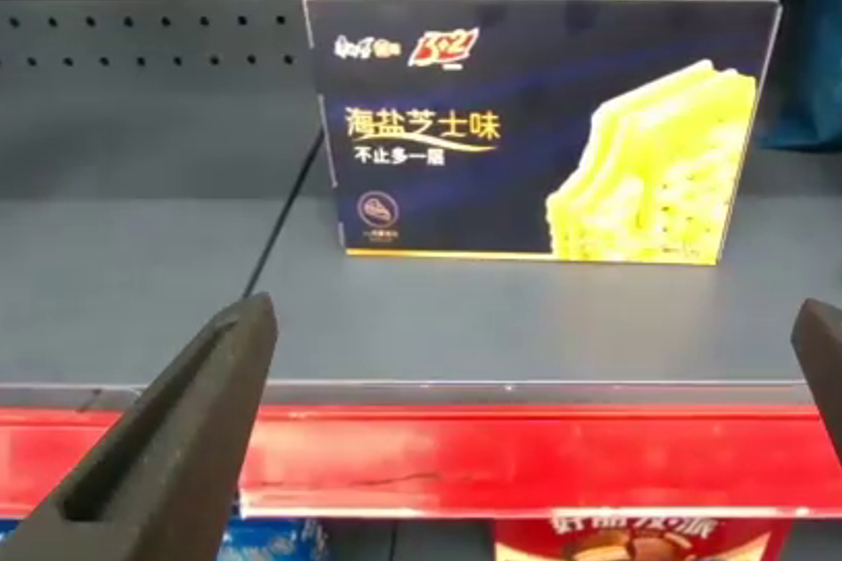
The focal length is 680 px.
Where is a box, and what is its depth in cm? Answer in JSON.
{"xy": [538, 100], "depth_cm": 27.7}
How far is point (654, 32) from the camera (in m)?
0.260
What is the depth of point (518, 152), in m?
0.292
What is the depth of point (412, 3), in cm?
25.0
